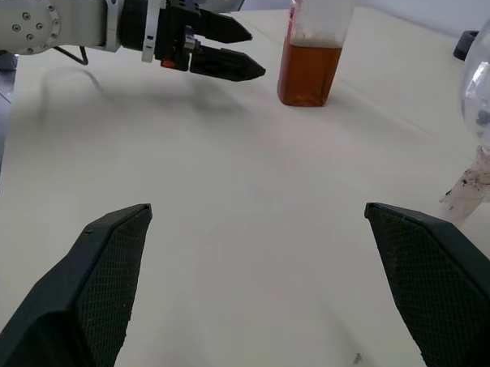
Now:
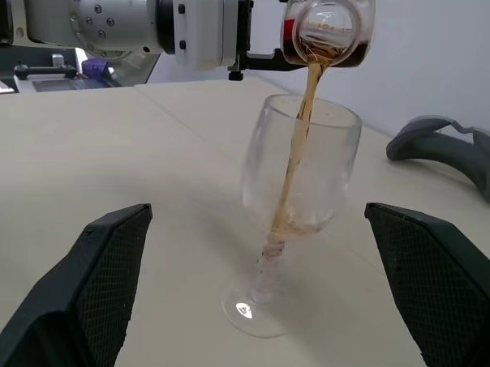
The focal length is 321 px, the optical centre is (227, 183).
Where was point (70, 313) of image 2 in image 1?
on the gripper
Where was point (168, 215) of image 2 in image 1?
[287, 141]
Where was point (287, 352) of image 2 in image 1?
hidden
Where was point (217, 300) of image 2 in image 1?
[362, 242]
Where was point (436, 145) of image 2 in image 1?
out of view
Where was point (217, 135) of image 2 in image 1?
hidden
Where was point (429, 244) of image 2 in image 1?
on the gripper
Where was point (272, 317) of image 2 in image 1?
hidden
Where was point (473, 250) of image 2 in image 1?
on the gripper
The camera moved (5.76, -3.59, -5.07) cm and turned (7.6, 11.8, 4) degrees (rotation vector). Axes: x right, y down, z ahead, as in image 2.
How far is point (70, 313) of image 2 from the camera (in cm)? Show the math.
Same point in image 1: it moves with the camera, so can't triangulate
Depth by eye ≈ 5.6 cm
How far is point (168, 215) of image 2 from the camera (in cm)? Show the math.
Same point in image 1: (287, 141)
Lens distortion: small
Without the rotation = (287, 141) rotated by (-7.6, -11.8, -4) degrees = (218, 183)
Shift in x = 218 − 168 = 50 px
Pixels from centre = 218 − 227 = -9 px
Depth = (focal length × move right − pixels from centre × move ahead) / shift = (321 × 5.76 − (-9) × (-5.07)) / 50 = (1848.96 − 45.63) / 50 = 1803.33 / 50 = 36.1 cm
